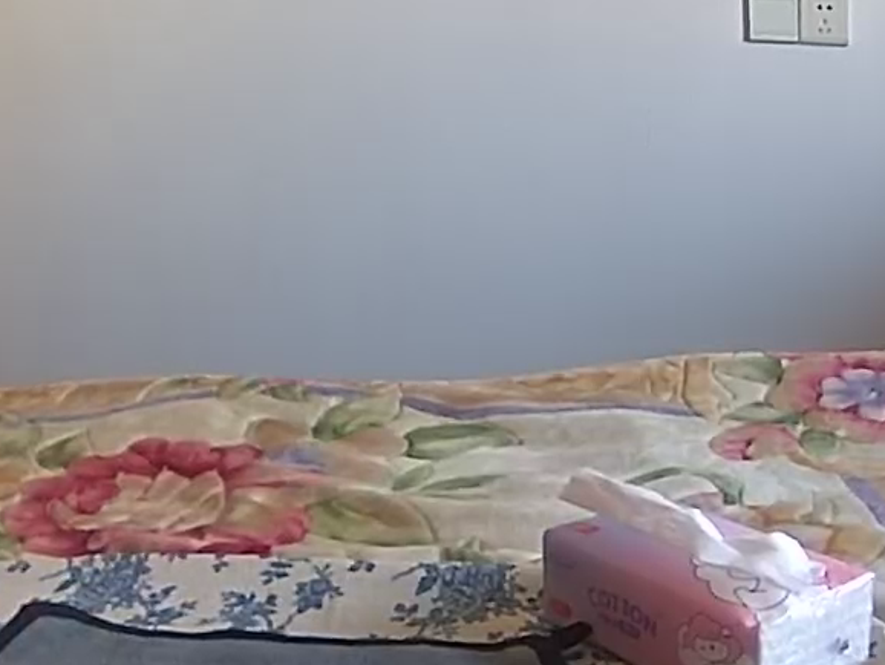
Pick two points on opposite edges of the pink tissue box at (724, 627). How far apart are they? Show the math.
True size ≈ 17.2 cm
Opposite edges: (545, 597), (869, 652)
Size in the image = sqrt((869 - 545)^2 + (652 - 597)^2) = 329 px
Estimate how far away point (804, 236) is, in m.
1.748
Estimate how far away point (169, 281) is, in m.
1.852
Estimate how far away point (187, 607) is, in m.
0.640
